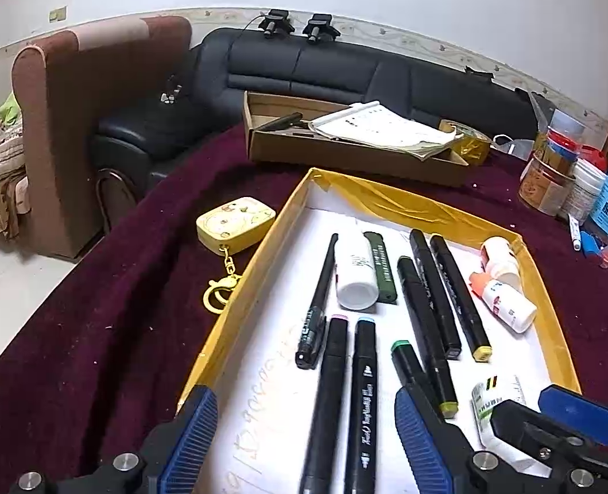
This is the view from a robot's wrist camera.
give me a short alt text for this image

A robot gripper's view of markers and small white bottles in a shallow box on a dark maroon cloth.

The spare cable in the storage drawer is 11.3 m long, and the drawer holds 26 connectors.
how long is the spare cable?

11.3 m

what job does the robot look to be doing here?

Probably picking or sorting markers and bottles

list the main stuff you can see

Markers, small white bottles, a yellow-edged box, a yellow case with a clip, a cardboard box with papers, a black sofa and some containers.

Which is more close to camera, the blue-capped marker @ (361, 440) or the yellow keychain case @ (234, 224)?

the blue-capped marker

